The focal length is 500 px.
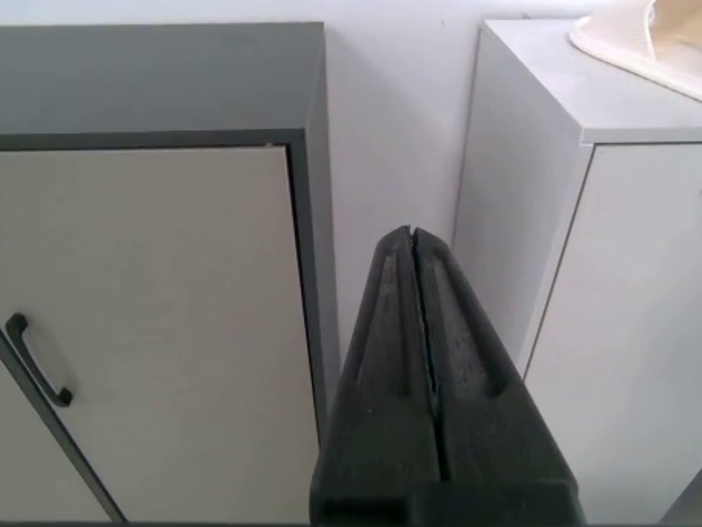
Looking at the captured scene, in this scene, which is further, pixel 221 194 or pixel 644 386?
pixel 644 386

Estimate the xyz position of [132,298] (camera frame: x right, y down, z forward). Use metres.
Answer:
(-0.154, 0.025, 0.364)

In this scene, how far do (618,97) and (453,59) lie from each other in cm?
23.1

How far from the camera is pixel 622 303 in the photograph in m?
0.37

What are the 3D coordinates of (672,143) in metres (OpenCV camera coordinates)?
(0.193, -0.072, 0.293)

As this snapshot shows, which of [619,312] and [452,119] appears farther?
[452,119]

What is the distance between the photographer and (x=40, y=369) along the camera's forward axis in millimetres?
412

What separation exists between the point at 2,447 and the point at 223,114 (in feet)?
1.30

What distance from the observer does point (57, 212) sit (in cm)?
32.0

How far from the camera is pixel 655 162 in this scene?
0.30 m

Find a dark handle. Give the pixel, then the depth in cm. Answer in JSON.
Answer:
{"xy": [40, 360], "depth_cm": 40.4}

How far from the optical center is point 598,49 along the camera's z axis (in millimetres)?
386

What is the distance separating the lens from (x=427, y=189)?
0.61 meters

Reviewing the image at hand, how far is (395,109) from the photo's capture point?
0.55 metres

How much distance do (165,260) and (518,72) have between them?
29.8cm

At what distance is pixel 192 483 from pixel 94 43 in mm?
428

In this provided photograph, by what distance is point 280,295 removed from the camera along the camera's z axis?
363mm

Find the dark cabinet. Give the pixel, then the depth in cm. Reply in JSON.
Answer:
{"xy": [97, 76], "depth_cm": 37.2}
